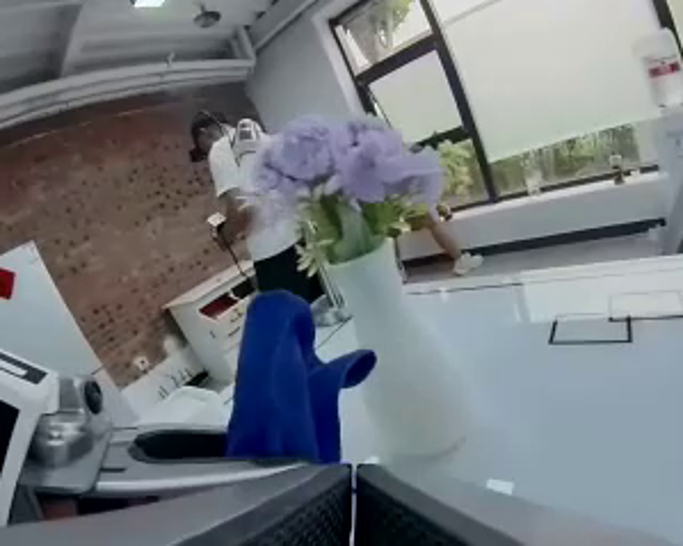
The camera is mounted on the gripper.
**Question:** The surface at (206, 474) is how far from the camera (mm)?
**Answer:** 132 mm

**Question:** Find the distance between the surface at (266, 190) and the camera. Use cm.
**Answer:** 22.4 cm

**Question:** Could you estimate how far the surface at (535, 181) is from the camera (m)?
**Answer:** 2.693 m

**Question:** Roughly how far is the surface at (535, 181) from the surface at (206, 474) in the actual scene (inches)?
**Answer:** 126.4 in

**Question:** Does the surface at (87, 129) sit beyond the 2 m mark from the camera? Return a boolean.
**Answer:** true

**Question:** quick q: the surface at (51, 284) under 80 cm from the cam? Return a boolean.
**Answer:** false

